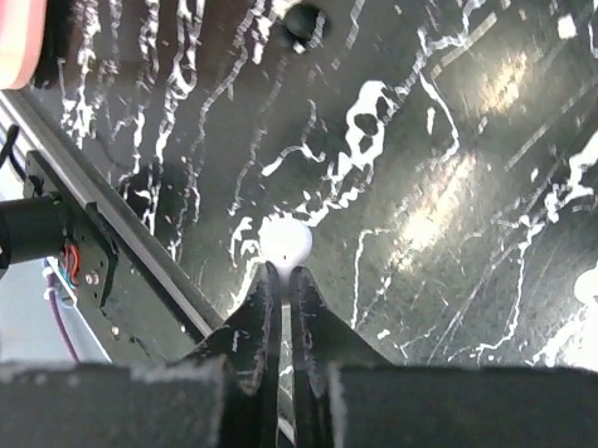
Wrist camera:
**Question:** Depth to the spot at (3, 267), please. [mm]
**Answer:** Close to 441 mm.

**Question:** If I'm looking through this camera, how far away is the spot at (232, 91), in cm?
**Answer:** Roughly 31.5 cm.

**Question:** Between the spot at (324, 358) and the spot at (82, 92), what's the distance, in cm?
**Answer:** I'd say 45.1 cm.

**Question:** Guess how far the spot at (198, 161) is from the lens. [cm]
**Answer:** About 35.0 cm.

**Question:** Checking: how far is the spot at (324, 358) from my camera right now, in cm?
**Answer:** Maybe 8.0 cm.

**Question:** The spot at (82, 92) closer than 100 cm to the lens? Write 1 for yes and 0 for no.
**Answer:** 1

